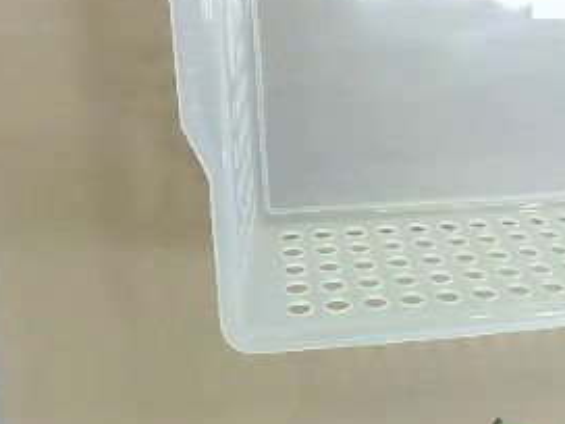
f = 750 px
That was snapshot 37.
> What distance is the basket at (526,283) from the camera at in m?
About 0.240 metres from the camera.
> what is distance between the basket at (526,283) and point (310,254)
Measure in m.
roughly 0.076 metres
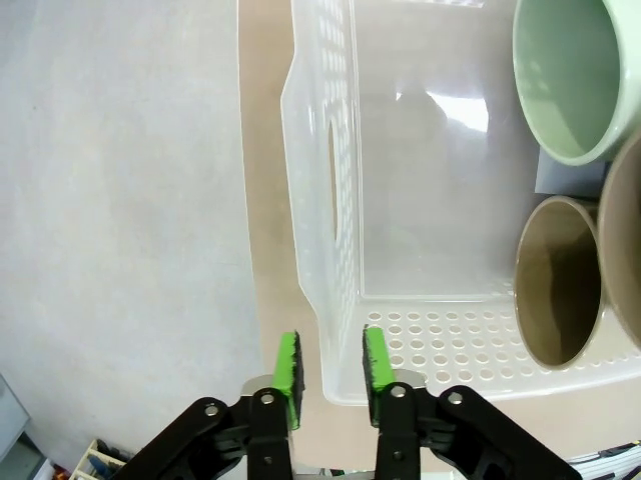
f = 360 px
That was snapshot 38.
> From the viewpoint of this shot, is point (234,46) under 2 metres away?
Yes.
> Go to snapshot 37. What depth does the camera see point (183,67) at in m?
Approximately 0.191 metres.
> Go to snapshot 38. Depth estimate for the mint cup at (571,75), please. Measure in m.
Its depth is about 0.141 metres.
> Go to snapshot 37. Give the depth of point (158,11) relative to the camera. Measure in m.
0.258 metres.
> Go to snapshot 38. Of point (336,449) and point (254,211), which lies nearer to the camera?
Point (254,211), it seems.
